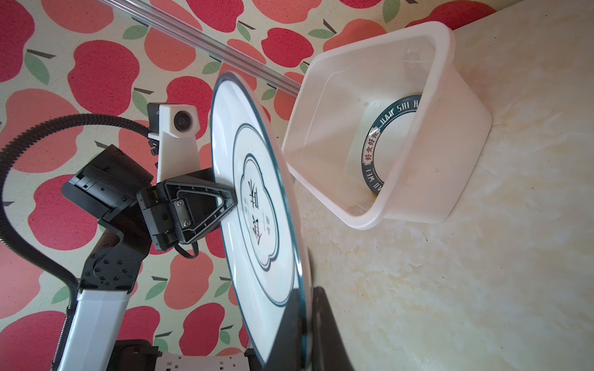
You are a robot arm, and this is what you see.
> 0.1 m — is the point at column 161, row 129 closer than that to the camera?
nope
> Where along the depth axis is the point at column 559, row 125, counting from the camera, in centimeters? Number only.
24.3
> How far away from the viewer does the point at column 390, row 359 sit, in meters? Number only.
0.377
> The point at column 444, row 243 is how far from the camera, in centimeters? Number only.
33.3
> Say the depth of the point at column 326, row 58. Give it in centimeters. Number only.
41.1
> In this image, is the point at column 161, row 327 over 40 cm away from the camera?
yep
